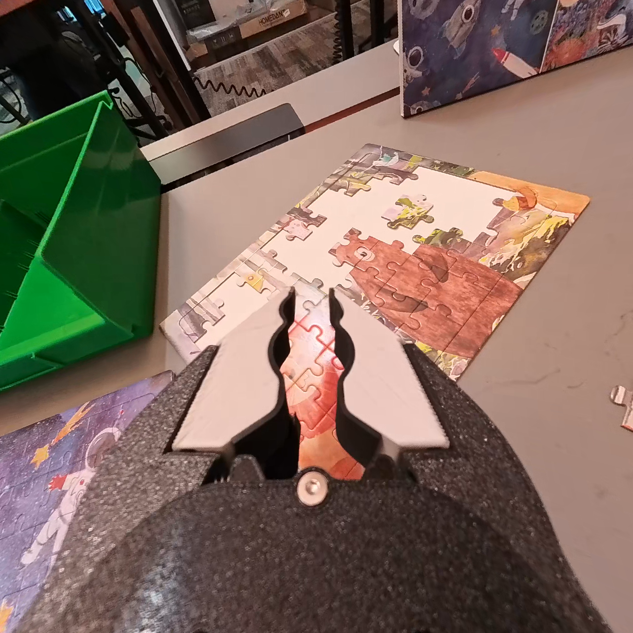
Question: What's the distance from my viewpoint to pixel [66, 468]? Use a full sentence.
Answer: Relative to the camera, pixel [66, 468] sits at a depth of 189 millimetres.

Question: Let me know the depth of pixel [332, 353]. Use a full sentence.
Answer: Pixel [332, 353] sits 190 millimetres from the camera.

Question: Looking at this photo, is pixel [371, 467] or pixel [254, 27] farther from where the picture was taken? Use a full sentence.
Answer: For pixel [371, 467] versus pixel [254, 27], the deeper object is pixel [254, 27].

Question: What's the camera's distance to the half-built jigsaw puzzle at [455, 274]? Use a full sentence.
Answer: In this image, the depth of the half-built jigsaw puzzle at [455, 274] is roughly 199 millimetres.

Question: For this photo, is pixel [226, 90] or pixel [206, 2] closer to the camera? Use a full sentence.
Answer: In this photo, of pixel [226, 90] and pixel [206, 2], the one closer to the camera is pixel [226, 90].

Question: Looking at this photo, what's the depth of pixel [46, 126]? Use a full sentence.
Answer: The estimated depth of pixel [46, 126] from the camera is 305 millimetres.

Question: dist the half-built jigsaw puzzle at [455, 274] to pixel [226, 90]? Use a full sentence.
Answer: As the crow flies, the half-built jigsaw puzzle at [455, 274] to pixel [226, 90] is 3096 millimetres.

